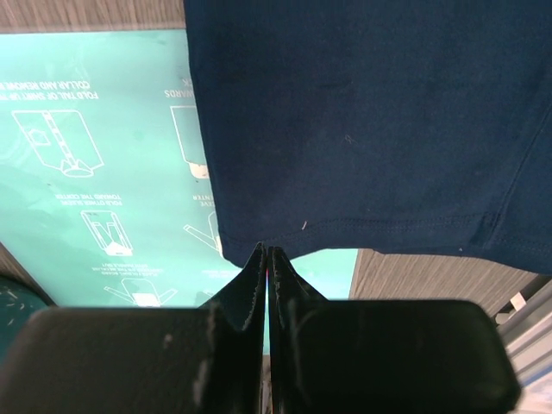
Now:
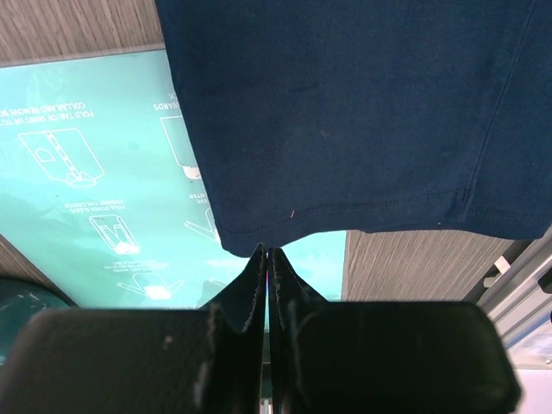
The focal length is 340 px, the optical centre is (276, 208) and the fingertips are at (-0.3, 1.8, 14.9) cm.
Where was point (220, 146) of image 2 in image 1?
[234, 141]
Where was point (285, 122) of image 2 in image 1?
[308, 121]
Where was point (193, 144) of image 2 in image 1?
[204, 137]
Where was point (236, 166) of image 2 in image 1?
[249, 165]
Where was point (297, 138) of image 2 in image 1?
[320, 141]
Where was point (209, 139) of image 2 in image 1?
[222, 132]
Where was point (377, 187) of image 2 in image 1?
[399, 203]
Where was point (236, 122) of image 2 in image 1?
[255, 116]
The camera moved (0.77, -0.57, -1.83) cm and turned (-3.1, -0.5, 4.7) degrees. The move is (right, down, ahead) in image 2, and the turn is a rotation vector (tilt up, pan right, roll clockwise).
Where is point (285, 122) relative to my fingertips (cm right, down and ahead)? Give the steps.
Match in image 1: (308, 121)
Lens distortion: small
With the camera's turn undone = (308, 121) rotated by (3.1, 0.5, -4.7) degrees = (303, 99)
Parallax in y = 99 - 122 = -23 px
Pixels from centre = 99 - 208 = -109 px
Depth = (focal length * move down - pixels from centre * move ahead) / parallax = (340 * (-0.57) - (-109) * (-1.83)) / (-23) = (-193.8 - 199.47) / (-23) = -393.27 / (-23) = 17.1 cm
Right of the camera = (x - centre x) * depth / focal length = (285 - 276) * 17.1 / 340 = 0.5 cm
Down from the camera = (y - centre y) * depth / focal length = (122 - 208) * 17.1 / 340 = -4.3 cm
Offset = (right, down, depth) - fingertips = (0.5, -4.3, 17.1) - (-0.3, 1.8, 14.9) = (0.8, -6.1, 2.2) cm
Between the fingers? no
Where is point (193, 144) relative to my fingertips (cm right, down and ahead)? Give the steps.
Match in image 1: (204, 137)
Lens distortion: small
With the camera's turn undone = (204, 137) rotated by (3.1, 0.5, -4.7) degrees = (200, 124)
Parallax in y = 124 - 144 = -20 px
Pixels from centre = 124 - 208 = -84 px
Depth = (focal length * move down - pixels from centre * move ahead) / parallax = (340 * (-0.57) - (-84) * (-1.83)) / (-20) = (-193.8 - 153.72) / (-20) = -347.52 / (-20) = 17.4 cm
Right of the camera = (x - centre x) * depth / focal length = (193 - 276) * 17.4 / 340 = -4.2 cm
Down from the camera = (y - centre y) * depth / focal length = (144 - 208) * 17.4 / 340 = -3.3 cm
Offset = (right, down, depth) - fingertips = (-4.2, -3.3, 17.4) - (-0.3, 1.8, 14.9) = (-3.9, -5.1, 2.5) cm
Between the fingers? no
